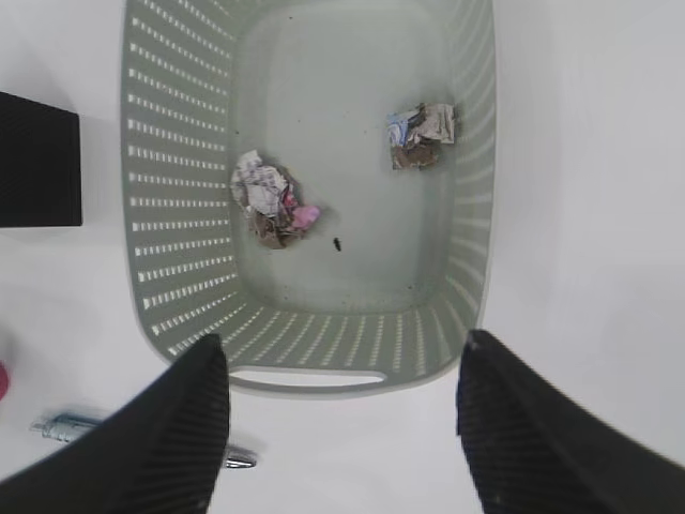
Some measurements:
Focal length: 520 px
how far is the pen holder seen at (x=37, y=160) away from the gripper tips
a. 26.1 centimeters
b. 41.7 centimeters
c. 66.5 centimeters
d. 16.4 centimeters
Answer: a.
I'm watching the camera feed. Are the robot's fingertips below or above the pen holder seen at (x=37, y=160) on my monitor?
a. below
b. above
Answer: a.
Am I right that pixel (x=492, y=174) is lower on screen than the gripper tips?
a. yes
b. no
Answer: b.
